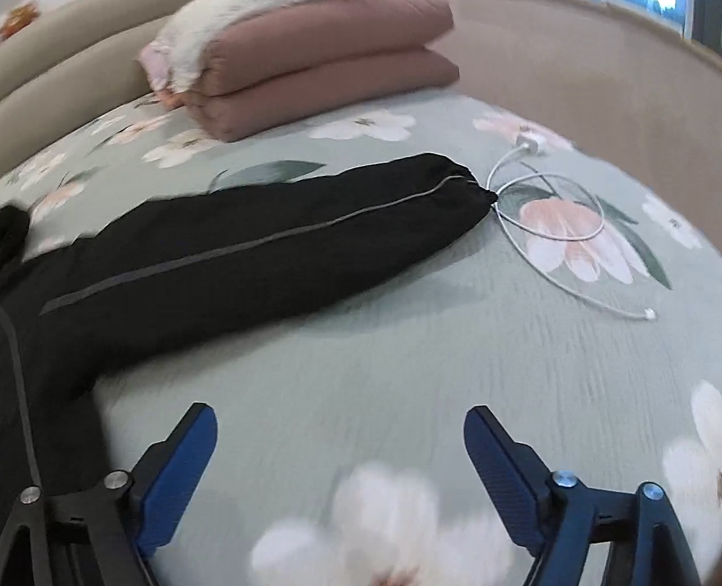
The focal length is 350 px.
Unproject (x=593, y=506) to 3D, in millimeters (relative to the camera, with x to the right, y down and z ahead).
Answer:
(56, 49, 57)

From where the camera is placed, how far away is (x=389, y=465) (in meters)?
0.194

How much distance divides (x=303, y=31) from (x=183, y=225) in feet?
1.483

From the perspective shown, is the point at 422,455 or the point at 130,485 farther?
the point at 422,455

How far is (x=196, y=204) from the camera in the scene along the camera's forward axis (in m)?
0.348

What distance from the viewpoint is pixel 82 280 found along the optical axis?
27.1cm

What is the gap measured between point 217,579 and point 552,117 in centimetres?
158.8

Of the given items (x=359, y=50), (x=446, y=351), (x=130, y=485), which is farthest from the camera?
(x=359, y=50)

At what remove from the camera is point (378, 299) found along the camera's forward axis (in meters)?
0.285

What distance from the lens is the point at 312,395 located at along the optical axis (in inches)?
8.97

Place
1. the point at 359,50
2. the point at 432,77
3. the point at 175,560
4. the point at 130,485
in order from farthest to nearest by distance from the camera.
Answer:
the point at 432,77
the point at 359,50
the point at 175,560
the point at 130,485

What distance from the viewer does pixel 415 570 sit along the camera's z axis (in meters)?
0.148

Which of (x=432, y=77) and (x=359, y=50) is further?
(x=432, y=77)

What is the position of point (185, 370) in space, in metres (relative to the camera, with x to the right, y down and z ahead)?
(-0.135, 0.059, 0.239)

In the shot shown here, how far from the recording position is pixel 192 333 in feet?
0.783

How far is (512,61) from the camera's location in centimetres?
111.4

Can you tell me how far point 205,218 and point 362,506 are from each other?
301 millimetres

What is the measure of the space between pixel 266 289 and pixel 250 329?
35 millimetres

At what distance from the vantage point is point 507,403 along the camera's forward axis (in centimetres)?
21.9

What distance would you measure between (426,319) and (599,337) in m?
0.161

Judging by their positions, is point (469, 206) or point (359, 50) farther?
point (359, 50)

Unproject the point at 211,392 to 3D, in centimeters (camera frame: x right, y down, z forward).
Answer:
(-10.8, 7.1, 22.7)

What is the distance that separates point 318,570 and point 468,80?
1744 millimetres
